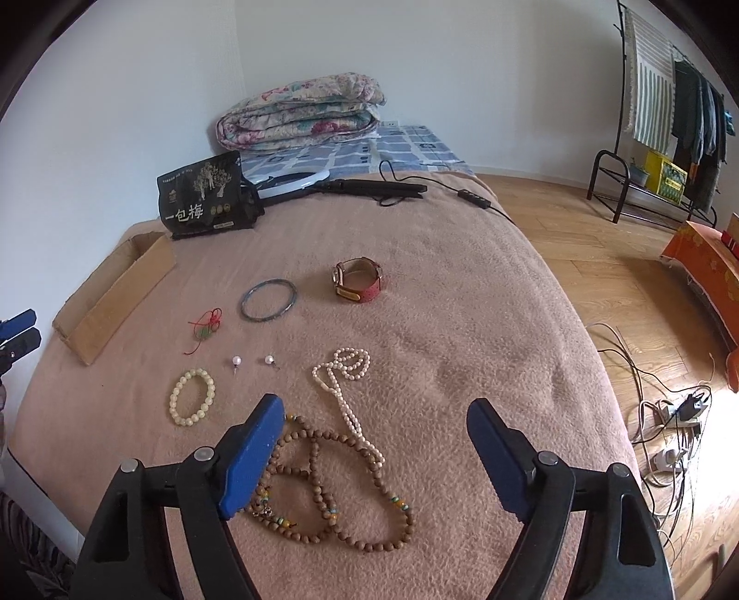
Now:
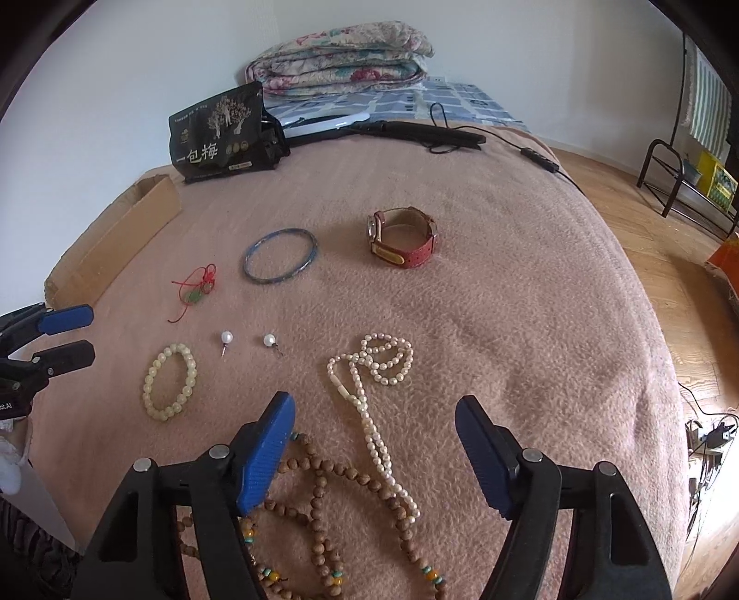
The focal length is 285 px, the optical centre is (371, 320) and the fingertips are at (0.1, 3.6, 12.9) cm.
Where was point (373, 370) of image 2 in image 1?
[343, 371]
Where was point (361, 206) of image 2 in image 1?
[326, 258]
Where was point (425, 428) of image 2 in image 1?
[381, 403]
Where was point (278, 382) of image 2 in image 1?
[278, 387]
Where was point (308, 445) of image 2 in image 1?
[304, 423]
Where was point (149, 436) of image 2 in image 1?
[178, 438]
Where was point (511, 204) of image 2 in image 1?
[443, 244]
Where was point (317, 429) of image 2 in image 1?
[309, 413]
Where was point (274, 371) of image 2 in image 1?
[275, 380]
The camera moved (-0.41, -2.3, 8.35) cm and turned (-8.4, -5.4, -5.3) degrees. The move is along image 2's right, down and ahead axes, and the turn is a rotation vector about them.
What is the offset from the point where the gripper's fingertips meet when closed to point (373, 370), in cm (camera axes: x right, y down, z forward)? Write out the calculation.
Same point in image 1: (343, 371)
Lens distortion: small
Without the rotation = (343, 371) rotated by (8.4, 5.4, 5.3) degrees = (368, 327)
Parallax in y = 327 - 370 = -43 px
Pixels from centre = 327 - 320 = 7 px
Depth = (focal length × move down - pixels from centre × move ahead) / parallax = (285 × (-2.3) - 7 × 8.35) / (-43) = (-655.5 - 58.45) / (-43) = -713.95 / (-43) = 16.6 cm
Right of the camera = (x - centre x) × depth / focal length = (373 - 371) × 16.6 / 285 = 0.1 cm
Down from the camera = (y - centre y) × depth / focal length = (370 - 320) × 16.6 / 285 = 2.9 cm
From the fingertips = (right, down, depth) - fingertips = (0.1, 2.9, 16.6) - (0.1, 3.6, 12.9) = (0.0, -0.7, 3.7) cm
Between the fingers? no
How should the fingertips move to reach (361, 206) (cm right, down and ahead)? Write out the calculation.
Same point in image 1: (326, 258)
Lens distortion: small
Without the rotation = (326, 258) rotated by (8.4, 5.4, 5.3) degrees = (360, 210)
Parallax in y = 210 - 206 = 4 px, too small to triangulate
Depth ≈ 27.2 cm
Right of the camera ≈ -1.0 cm
Down from the camera ≈ -11.6 cm
From the fingertips = (right, down, depth) - fingertips = (-1.0, -11.6, 27.2) - (0.1, 3.6, 12.9) = (-1.1, -15.2, 14.3) cm
Between the fingers? no
